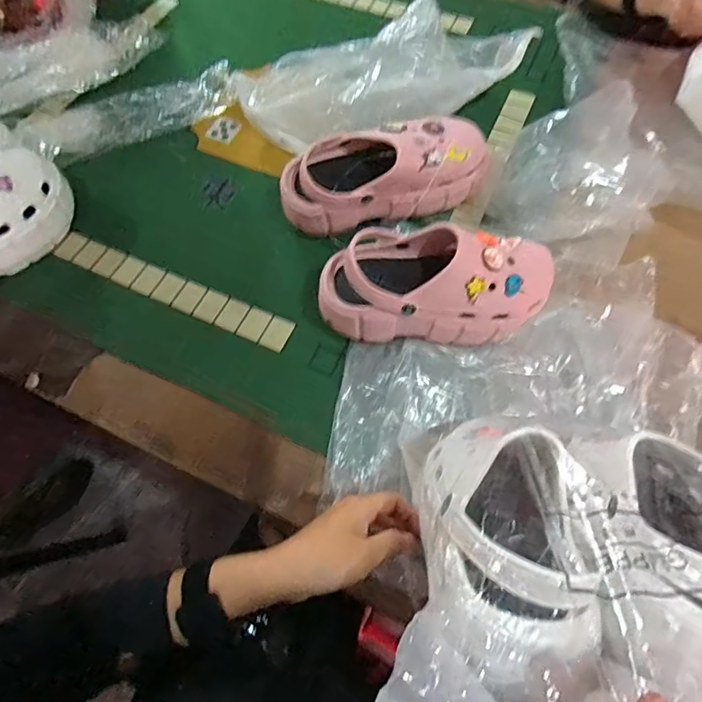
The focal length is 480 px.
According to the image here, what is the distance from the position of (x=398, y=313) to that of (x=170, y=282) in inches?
11.49

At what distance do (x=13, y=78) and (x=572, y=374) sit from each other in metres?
0.869

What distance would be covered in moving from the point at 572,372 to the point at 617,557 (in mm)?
305

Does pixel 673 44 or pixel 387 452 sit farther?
pixel 673 44

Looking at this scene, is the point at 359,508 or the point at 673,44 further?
the point at 673,44

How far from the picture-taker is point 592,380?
0.537 metres

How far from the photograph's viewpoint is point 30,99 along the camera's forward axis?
0.699 metres

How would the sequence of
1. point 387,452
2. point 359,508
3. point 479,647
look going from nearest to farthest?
point 479,647 < point 359,508 < point 387,452

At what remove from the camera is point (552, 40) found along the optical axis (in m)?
0.770

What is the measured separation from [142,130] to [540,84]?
23.67 inches

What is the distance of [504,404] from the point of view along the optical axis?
53.4 centimetres

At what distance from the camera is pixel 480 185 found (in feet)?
2.015

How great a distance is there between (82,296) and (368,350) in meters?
0.355

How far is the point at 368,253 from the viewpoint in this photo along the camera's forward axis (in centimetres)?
51.0

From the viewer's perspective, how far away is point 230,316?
57.3 cm

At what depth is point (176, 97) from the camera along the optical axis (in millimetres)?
710

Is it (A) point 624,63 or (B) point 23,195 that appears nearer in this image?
(B) point 23,195

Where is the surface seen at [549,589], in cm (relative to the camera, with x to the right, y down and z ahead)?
(10.5, 12.6, 25.7)

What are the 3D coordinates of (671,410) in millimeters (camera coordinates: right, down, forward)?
(323, 59, 490)

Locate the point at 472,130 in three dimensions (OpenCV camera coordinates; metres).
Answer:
(0.147, -0.267, 0.586)

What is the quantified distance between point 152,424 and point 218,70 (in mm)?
507

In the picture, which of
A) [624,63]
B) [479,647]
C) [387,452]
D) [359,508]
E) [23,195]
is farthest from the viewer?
[624,63]

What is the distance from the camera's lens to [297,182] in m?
0.568
